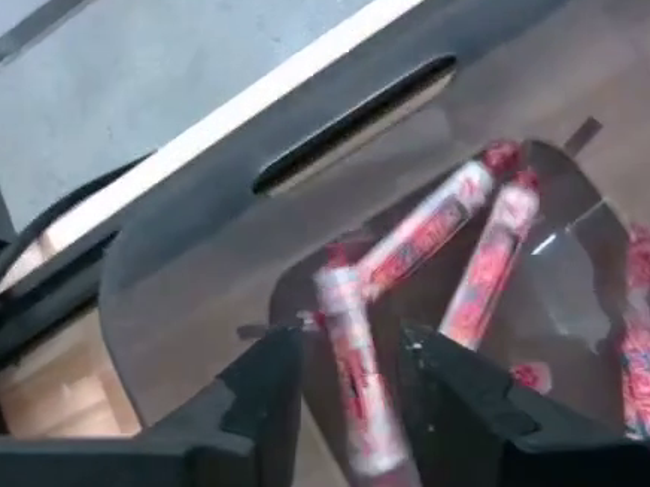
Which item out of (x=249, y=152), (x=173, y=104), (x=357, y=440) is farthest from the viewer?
(x=173, y=104)

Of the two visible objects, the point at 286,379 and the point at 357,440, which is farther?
the point at 357,440

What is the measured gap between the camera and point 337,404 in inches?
6.44

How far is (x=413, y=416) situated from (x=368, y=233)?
0.089 metres

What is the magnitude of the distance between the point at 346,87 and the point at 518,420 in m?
0.077

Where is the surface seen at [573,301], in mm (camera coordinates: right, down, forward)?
(79, 19, 156)

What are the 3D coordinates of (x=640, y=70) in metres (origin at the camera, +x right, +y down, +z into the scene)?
(0.105, -0.057, 0.165)

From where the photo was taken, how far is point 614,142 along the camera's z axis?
162 millimetres

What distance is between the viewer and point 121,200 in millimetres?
187

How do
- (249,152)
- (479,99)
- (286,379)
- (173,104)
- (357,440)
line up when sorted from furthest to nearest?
1. (173,104)
2. (479,99)
3. (357,440)
4. (249,152)
5. (286,379)

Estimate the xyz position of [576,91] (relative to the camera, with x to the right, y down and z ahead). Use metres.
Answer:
(0.085, -0.051, 0.167)

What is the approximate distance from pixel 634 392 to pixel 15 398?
227 millimetres

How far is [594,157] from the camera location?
0.534 ft

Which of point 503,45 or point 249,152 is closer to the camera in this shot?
point 249,152

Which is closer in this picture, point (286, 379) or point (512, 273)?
point (286, 379)

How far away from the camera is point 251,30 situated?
44.91 inches

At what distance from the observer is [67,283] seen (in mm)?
181

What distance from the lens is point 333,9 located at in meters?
1.108

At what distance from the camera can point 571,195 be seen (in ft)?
0.531

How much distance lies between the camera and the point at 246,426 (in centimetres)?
6.0

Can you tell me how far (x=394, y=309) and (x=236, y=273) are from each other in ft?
0.193

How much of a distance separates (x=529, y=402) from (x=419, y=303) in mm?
93

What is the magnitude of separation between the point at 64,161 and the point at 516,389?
1333 millimetres
